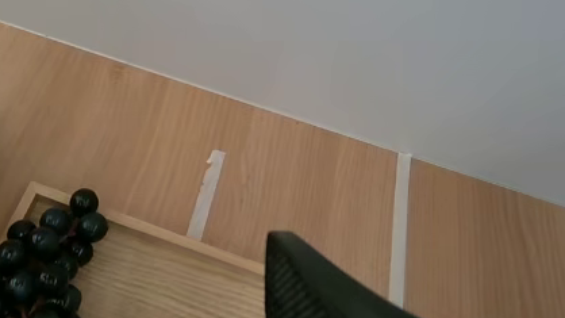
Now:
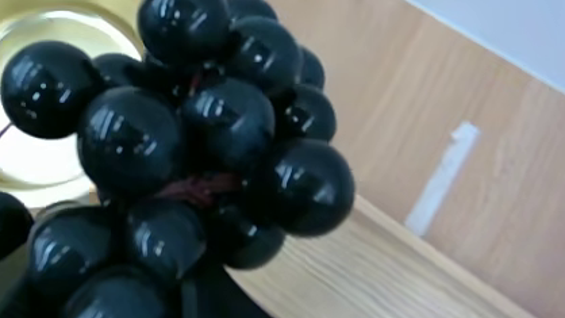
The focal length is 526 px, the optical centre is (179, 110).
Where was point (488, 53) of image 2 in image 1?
[219, 97]
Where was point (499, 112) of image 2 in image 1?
[236, 137]
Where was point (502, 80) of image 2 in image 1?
[233, 114]
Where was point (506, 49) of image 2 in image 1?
[229, 91]
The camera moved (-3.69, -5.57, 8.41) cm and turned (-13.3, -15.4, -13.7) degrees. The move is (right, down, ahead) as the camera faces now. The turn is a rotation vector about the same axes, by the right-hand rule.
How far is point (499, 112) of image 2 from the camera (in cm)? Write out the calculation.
In image 1: (236, 137)
Lens distortion: small
Corrected for the turn = (236, 137) rotated by (13.3, 15.4, 13.7) degrees = (394, 44)
Disparity in x = 394 - 499 = -105 px
Pixels from centre = 394 - 179 = 215 px
Depth = (focal length * move right - pixels from centre * move ahead) / disparity = (526 * (-3.69) - 215 * 8.41) / (-105) = (-1940.94 - 1808.15) / (-105) = -3749.09 / (-105) = 35.7 cm
